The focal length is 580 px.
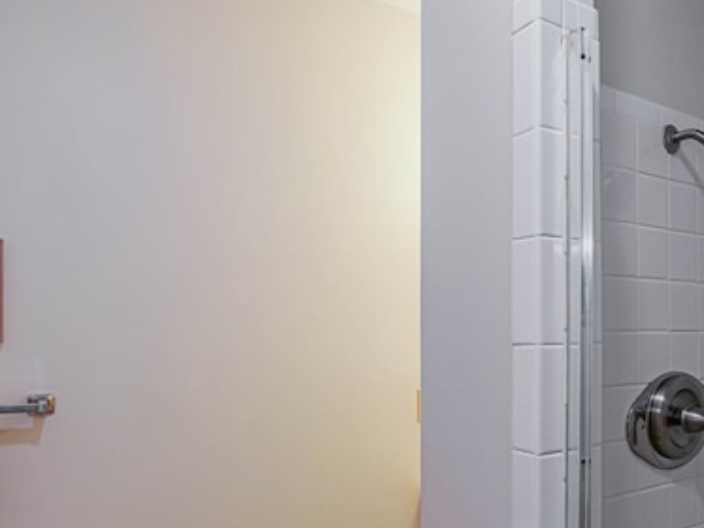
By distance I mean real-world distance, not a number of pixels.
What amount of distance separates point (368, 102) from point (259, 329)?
72 cm

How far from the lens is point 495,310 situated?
2.52 feet

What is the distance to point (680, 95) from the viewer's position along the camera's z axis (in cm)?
109

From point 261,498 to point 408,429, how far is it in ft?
1.58

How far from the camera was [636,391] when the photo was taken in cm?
92

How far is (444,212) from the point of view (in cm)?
89

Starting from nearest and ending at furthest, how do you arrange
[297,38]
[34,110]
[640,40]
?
[640,40] → [34,110] → [297,38]

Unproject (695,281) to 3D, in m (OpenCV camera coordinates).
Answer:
(0.65, 0.03, 1.05)

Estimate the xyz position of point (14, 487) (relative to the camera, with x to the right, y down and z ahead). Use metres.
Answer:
(-0.70, 0.47, 1.22)

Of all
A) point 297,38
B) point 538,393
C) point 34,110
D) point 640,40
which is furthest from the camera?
point 297,38

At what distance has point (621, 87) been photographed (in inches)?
39.5

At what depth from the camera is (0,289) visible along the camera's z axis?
1259 millimetres

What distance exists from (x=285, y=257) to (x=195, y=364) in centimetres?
36

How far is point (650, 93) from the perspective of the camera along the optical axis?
1.04 meters

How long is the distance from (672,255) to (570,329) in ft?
1.53

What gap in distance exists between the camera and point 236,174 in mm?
1536

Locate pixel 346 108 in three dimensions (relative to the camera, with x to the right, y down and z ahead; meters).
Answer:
(-0.01, -0.43, 1.69)

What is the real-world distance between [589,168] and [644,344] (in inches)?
15.9

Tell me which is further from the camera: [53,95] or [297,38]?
[297,38]

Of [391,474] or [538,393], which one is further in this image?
[391,474]

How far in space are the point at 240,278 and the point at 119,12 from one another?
0.66 m

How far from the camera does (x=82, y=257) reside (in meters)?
1.35

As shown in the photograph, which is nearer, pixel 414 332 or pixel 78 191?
pixel 78 191
